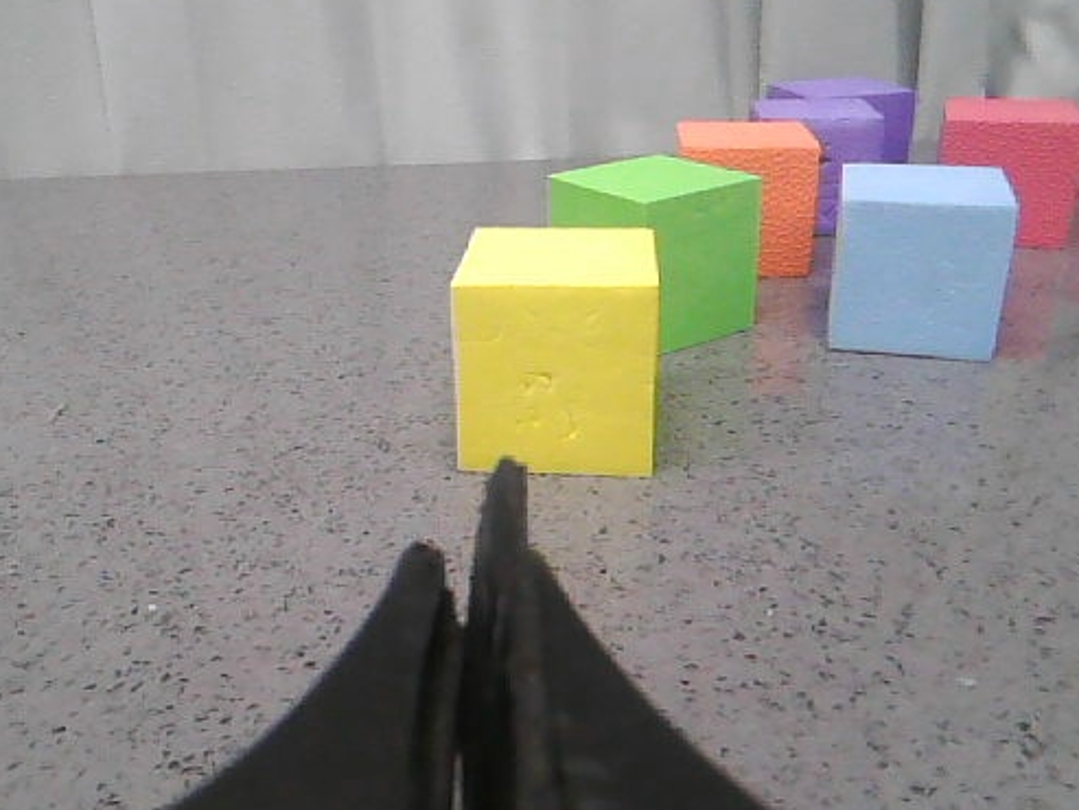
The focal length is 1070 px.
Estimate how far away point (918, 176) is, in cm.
41.8
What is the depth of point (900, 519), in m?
0.30
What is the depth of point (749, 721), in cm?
22.8
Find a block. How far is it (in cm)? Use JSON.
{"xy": [926, 233], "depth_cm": 38.7}
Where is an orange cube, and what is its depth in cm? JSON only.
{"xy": [775, 149], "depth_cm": 47.3}
